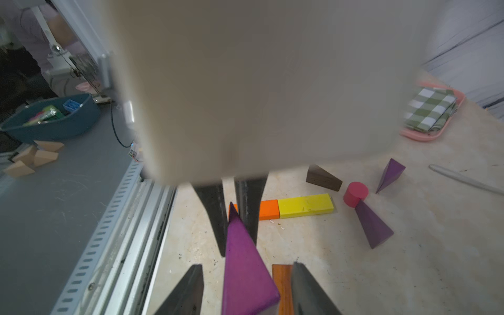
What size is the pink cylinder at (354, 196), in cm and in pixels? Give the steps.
Physical size ≈ 4.0 cm
Opposite edges: (349, 206), (361, 183)
Size in pixels = √((361 - 349)² + (206 - 183)²) = 26 px
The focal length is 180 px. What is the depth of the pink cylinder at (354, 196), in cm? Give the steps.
Depth = focal length · physical size / size in pixels = 180 · 4.0 / 26 = 27.7 cm
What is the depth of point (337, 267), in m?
0.249
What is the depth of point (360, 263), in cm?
24.7
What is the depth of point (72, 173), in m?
0.465
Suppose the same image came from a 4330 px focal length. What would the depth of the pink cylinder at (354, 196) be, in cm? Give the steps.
Depth = focal length · physical size / size in pixels = 4330 · 4.0 / 26 = 666.2 cm
